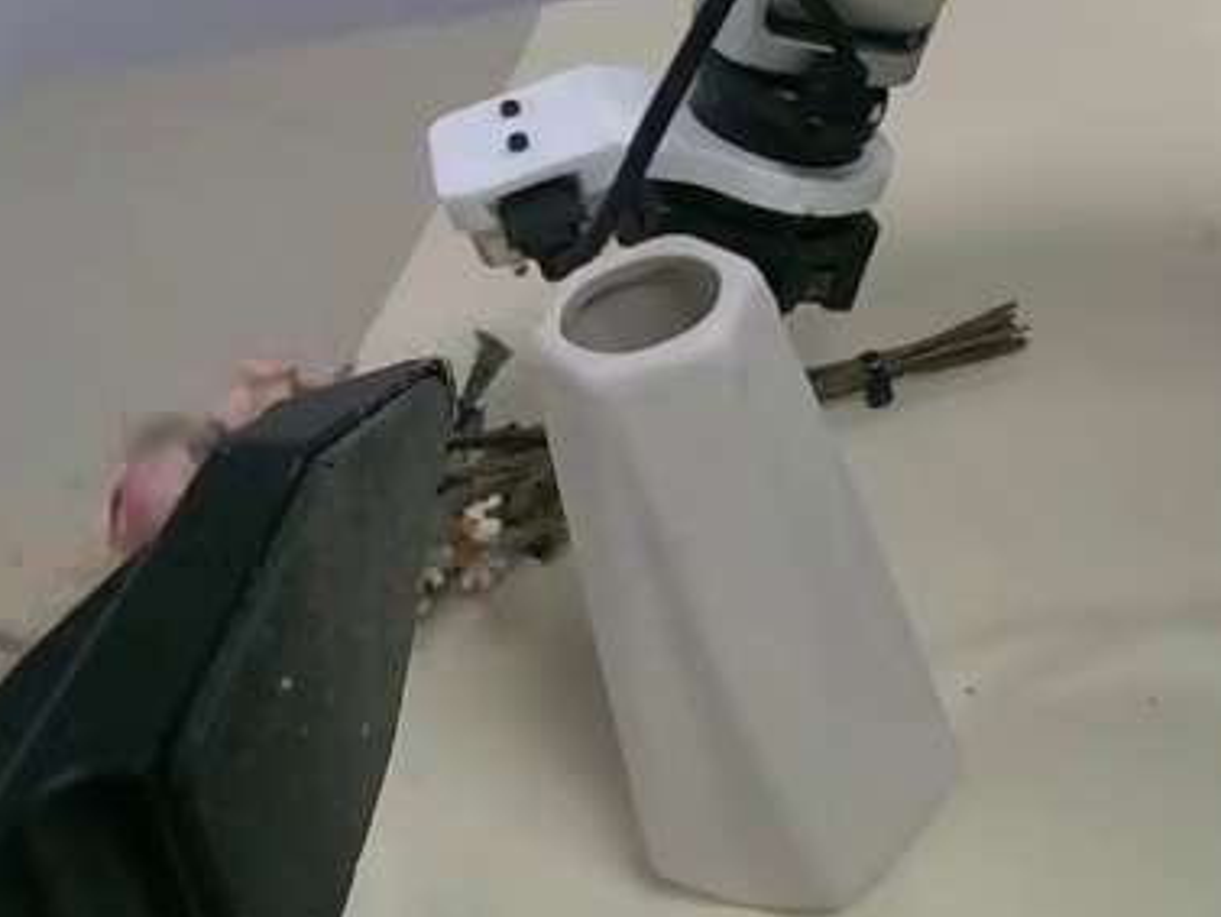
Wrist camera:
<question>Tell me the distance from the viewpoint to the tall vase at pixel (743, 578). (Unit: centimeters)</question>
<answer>25.4</answer>
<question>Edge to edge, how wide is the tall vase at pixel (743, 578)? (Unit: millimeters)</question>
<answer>64</answer>
